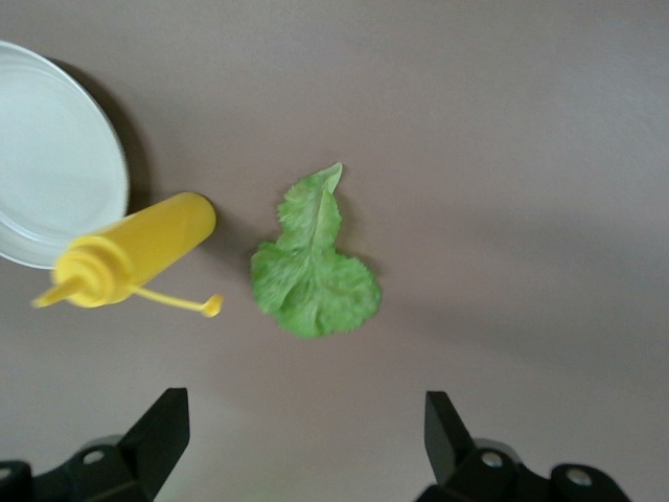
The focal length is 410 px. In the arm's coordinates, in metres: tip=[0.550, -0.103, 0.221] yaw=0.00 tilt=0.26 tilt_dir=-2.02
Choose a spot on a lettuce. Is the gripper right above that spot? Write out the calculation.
Lettuce: at (315, 263)
Where the gripper would land: (350, 235)
Offset right in the picture: about -0.031 m
Offset up in the picture: about -0.022 m
Picture right, in the arm's axes = (cos(yaw), sin(yaw)) = (cos(0.00), sin(0.00)) = (1.000, 0.000)
Picture up, in the arm's axes = (-sin(yaw), cos(yaw)) = (0.000, 1.000)
Move = offset right * picture right + offset up * picture up = -0.031 * (1.000, 0.000) + (-0.022) * (0.000, 1.000) = (-0.031, -0.022) m
Target = tip + move = (0.550, -0.103) + (-0.031, -0.022) = (0.519, -0.125) m
Length of the move = sqrt((-0.031)^2 + (-0.022)^2) = 0.038 m
Lined up (within 0.02 m)? 0.038 >= 0.02, so no
